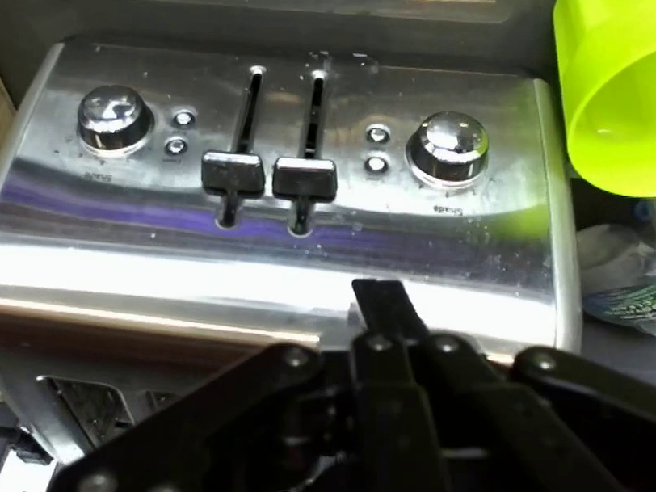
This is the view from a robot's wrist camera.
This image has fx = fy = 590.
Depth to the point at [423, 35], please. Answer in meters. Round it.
About 0.37 m.

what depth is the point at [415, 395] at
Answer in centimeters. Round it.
10 cm or so.

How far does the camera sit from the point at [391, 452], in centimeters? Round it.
The camera is 9 cm from the point at [391, 452].

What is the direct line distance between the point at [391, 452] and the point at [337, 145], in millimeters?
Roughly 234 mm in a straight line.

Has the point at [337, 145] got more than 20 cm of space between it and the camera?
Yes

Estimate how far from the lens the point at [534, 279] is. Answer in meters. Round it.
Roughly 0.27 m.

